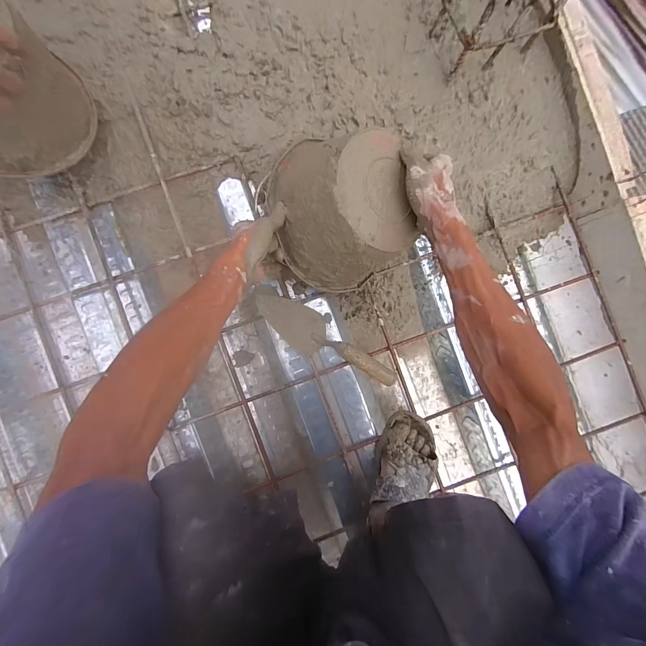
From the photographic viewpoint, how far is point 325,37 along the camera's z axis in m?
0.589

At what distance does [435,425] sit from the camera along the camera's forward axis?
67.7 centimetres

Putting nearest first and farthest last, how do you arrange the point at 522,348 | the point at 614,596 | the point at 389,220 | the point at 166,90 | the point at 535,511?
the point at 614,596
the point at 535,511
the point at 522,348
the point at 389,220
the point at 166,90

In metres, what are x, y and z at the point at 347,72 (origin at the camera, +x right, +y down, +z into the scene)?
(0.046, -0.481, 0.600)

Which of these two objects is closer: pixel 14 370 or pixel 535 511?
pixel 535 511

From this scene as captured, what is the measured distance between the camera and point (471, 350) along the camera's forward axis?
0.374 metres

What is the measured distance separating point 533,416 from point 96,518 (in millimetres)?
375

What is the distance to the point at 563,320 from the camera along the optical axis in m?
0.677

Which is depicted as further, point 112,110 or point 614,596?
point 112,110

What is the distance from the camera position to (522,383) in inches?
12.83

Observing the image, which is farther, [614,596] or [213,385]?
[213,385]

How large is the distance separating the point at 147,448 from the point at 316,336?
0.370 meters

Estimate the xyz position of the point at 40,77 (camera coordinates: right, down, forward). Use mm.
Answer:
(-397, -346, 440)

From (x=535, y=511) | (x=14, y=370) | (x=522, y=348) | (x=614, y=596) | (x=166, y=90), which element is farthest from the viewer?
(x=14, y=370)

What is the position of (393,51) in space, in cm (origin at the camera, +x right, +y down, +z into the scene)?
(13.5, -51.8, 59.6)

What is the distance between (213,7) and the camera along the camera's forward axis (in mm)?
605

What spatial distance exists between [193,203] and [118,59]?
28.4 centimetres

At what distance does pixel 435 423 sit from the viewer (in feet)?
2.224

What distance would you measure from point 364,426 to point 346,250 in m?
0.360

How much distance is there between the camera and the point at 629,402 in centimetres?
63.9

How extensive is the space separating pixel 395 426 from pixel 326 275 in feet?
1.037

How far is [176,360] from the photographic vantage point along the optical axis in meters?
0.306

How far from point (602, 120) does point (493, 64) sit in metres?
0.225
